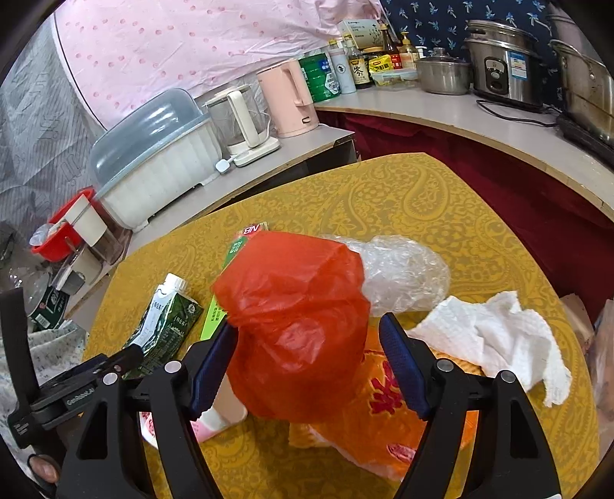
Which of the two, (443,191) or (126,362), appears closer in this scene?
(126,362)

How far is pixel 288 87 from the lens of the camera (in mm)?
559

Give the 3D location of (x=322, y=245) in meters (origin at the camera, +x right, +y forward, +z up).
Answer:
(0.006, 0.100, 0.005)

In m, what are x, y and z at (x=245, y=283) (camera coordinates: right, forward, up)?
(-0.026, 0.095, -0.010)

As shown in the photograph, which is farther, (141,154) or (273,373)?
(141,154)

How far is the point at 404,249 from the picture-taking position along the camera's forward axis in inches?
6.15

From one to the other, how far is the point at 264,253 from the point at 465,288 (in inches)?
6.67

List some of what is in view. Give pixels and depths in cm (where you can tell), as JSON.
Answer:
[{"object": "red bag", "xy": [295, 314], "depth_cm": 8.6}, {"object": "orange wrapper", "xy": [383, 414], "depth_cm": 9.9}, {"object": "clear plastic bag", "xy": [403, 276]}]

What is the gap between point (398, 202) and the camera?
10.63 inches

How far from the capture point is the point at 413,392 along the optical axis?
0.222ft

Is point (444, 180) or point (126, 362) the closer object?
point (126, 362)

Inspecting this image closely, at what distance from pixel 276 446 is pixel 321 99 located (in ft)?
2.988

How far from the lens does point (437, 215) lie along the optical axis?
0.236m

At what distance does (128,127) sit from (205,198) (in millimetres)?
342

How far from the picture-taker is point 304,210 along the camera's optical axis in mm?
314

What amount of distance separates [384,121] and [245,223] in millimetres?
440

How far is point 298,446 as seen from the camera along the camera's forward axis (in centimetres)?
11.6

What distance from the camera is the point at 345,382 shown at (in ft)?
0.315
